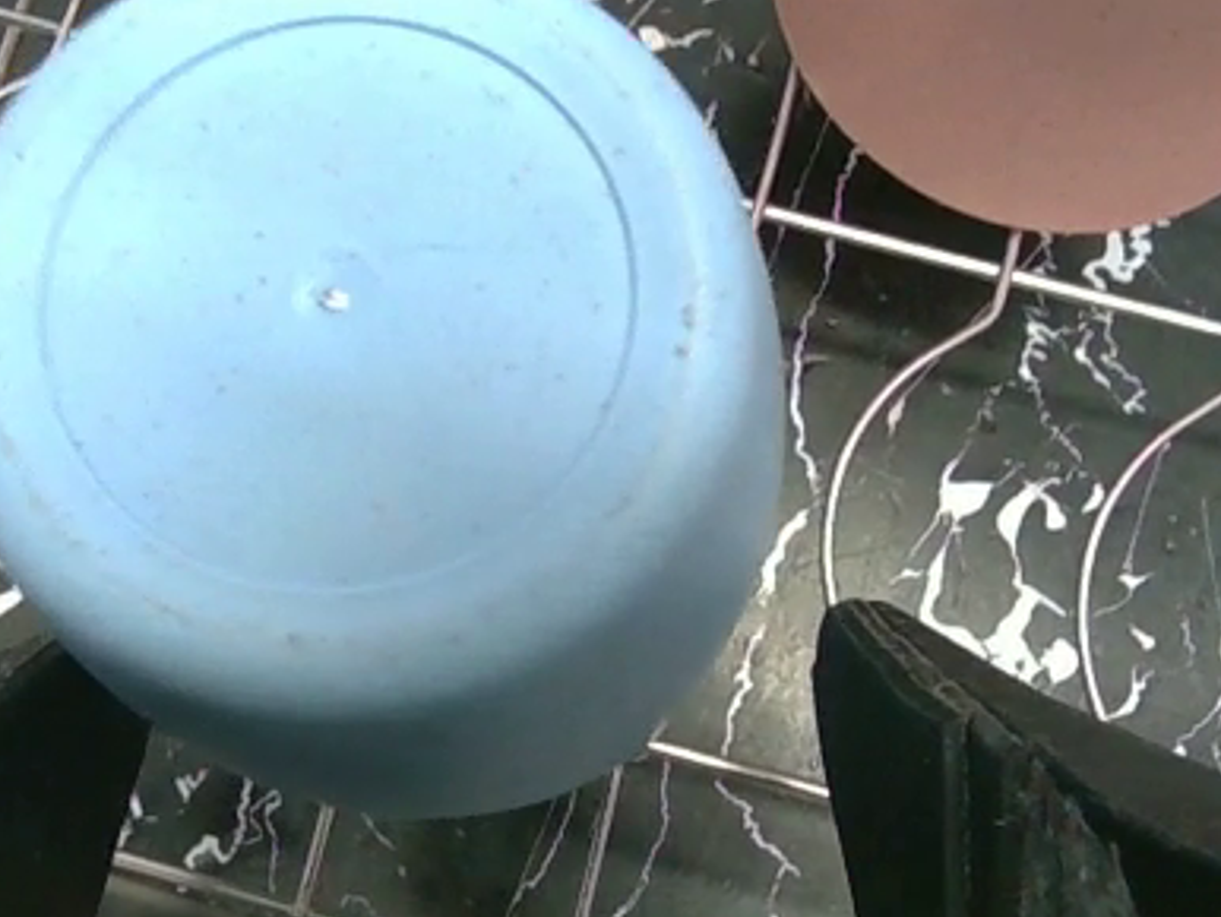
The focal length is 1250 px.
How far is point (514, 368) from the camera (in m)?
0.10
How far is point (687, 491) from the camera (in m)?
0.09
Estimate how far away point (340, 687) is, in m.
0.09
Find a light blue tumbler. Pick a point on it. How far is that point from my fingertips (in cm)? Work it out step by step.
Where the fingertips would meet: pixel (484, 623), depth ≈ 14.9 cm
Light blue tumbler: pixel (355, 384), depth ≈ 9.5 cm
Forward = object depth − fingertip depth = 9.5 − 14.9 = -5.4 cm
Right of the fingertips ≈ -0.7 cm
Down from the fingertips ≈ -2.4 cm
Distance = √(forward² + right² + down²) = √((-5.4)² + (-0.7)² + (-2.4)²) = 6.0 cm
